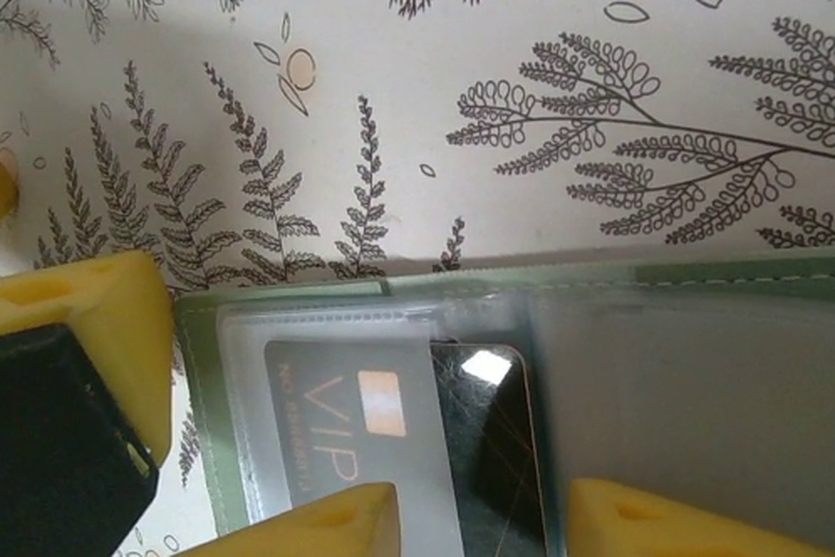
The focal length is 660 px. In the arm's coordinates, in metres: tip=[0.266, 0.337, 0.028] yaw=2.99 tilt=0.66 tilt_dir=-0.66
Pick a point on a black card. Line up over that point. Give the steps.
Black card: at (498, 529)
Spot straight below the gripper: (527, 477)
Offset right in the image ≈ -0.005 m
Offset up in the image ≈ -0.011 m
Image right, in the arm's axes = (cos(yaw), sin(yaw)) = (cos(2.99), sin(2.99)) = (-0.989, 0.151)
Image up, in the arm's axes = (-sin(yaw), cos(yaw)) = (-0.151, -0.989)
Move = offset right × image right + offset up × image up = -0.005 × (-0.989, 0.151) + (-0.011) × (-0.151, -0.989) = (0.007, 0.010) m
Goal = tip + move = (0.266, 0.337) + (0.007, 0.010) = (0.273, 0.347) m
Distance to move = √(0.007² + 0.010²) = 0.012 m
Lined up already (within 0.02 m)? 0.012 < 0.02, so yes
